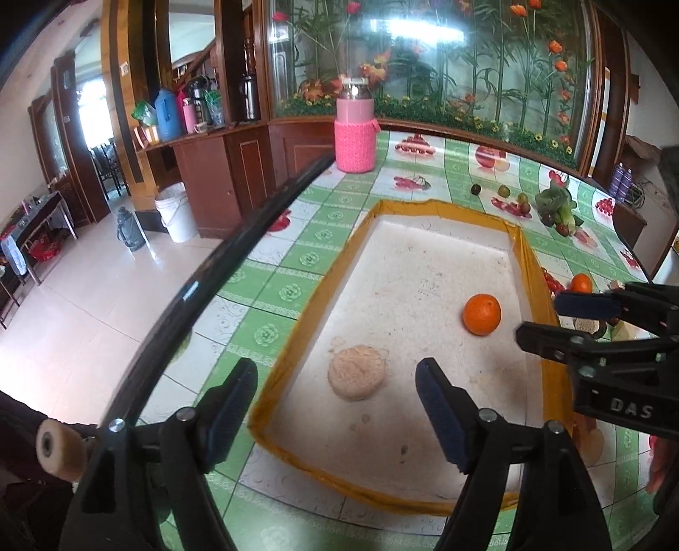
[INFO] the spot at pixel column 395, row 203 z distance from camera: 29.8cm
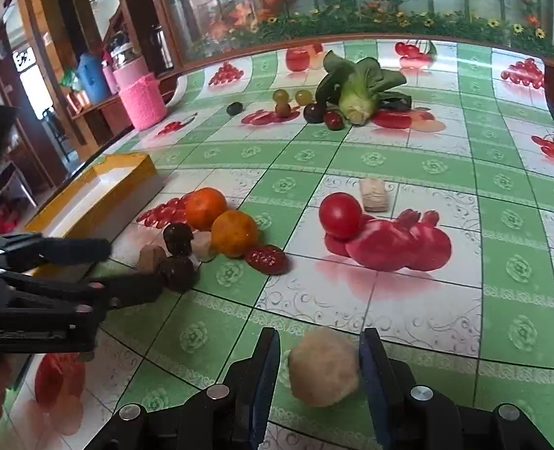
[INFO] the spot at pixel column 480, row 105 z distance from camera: 32.0cm
